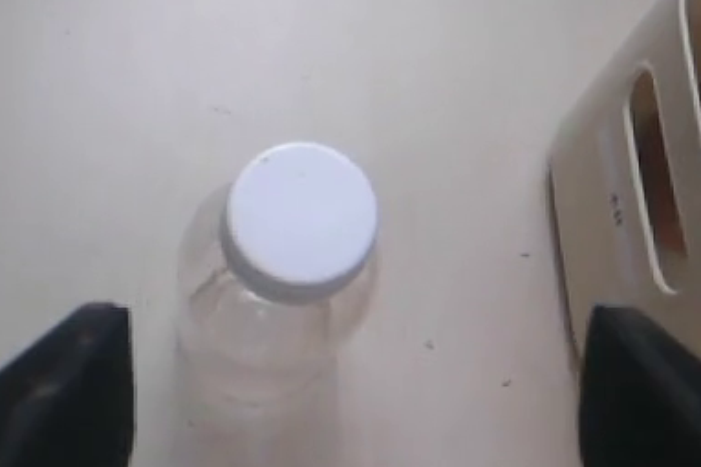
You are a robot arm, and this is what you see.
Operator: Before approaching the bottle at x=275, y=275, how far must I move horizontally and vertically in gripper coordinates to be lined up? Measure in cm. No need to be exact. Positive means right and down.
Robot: -2, 4
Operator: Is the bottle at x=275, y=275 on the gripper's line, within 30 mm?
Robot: No.
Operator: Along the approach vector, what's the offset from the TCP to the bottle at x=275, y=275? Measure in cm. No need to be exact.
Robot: 9
